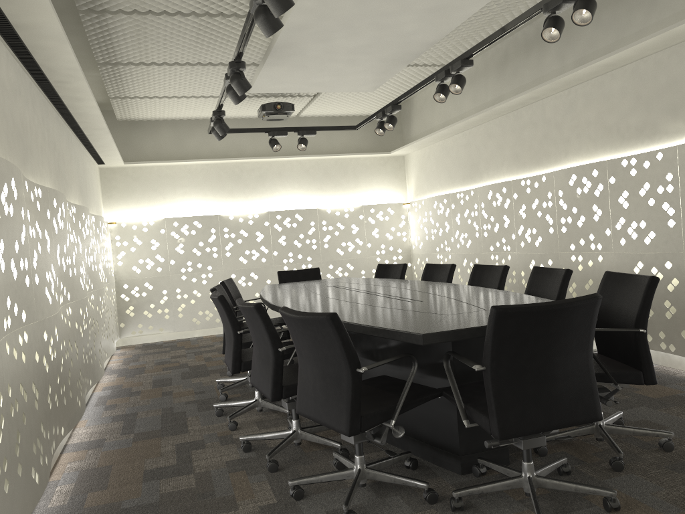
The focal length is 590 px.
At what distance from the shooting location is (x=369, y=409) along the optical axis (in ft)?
7.15

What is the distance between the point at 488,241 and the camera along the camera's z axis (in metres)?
5.78

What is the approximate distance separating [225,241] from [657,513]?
5591 millimetres

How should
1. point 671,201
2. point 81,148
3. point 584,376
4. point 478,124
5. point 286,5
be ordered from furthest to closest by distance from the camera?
point 478,124, point 81,148, point 671,201, point 286,5, point 584,376

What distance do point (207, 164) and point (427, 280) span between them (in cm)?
344

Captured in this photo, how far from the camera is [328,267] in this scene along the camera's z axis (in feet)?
23.9

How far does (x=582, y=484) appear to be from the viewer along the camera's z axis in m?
2.07

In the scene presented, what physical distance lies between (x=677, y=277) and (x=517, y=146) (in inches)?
80.2

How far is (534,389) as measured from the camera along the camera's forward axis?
6.48 feet

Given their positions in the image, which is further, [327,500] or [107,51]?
[107,51]

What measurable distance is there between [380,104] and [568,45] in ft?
8.43

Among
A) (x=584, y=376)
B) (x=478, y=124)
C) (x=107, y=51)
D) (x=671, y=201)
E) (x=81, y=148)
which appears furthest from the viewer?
(x=478, y=124)

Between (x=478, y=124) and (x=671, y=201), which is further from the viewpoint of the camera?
(x=478, y=124)

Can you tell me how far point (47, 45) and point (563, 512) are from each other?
2931 mm

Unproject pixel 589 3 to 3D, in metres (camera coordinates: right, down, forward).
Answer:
(1.09, -1.12, 2.62)

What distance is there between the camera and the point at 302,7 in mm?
2895

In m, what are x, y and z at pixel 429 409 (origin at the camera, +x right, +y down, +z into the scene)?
(0.38, 0.67, 2.58)

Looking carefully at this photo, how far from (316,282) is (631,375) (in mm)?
2990

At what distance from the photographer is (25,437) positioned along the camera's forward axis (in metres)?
2.22

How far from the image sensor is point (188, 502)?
239 cm

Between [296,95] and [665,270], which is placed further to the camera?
[296,95]

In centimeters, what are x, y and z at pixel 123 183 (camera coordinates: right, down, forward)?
(-249, -84, 674)

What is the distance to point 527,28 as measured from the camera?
16.4 ft
